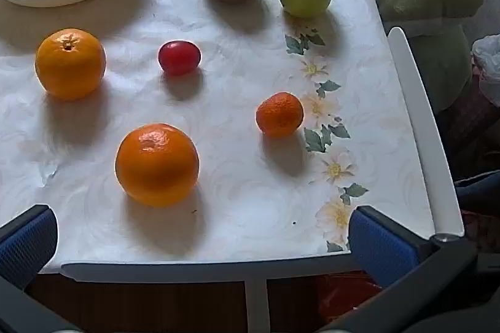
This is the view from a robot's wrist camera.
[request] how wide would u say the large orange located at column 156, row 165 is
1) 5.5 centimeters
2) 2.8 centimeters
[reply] 1
